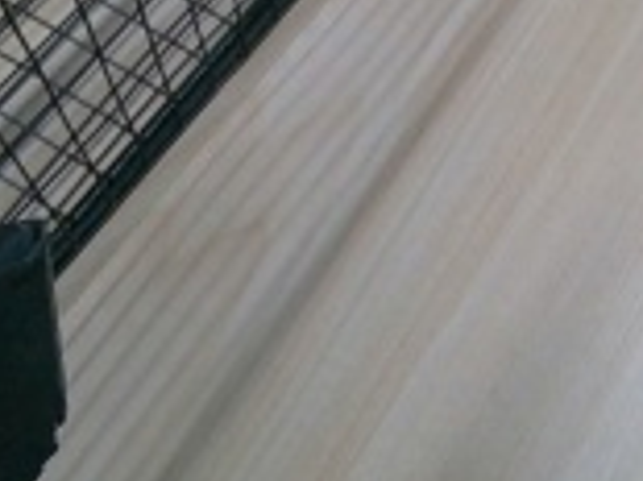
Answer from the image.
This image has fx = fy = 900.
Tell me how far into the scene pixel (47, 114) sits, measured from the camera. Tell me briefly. Estimated at 9.2 in.
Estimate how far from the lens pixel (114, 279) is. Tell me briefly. Approximately 8.5 in.
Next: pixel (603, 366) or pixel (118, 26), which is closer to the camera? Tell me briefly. pixel (603, 366)
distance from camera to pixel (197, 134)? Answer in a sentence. I'd say 9.1 in.
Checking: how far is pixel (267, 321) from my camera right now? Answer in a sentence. That's 8.3 in.
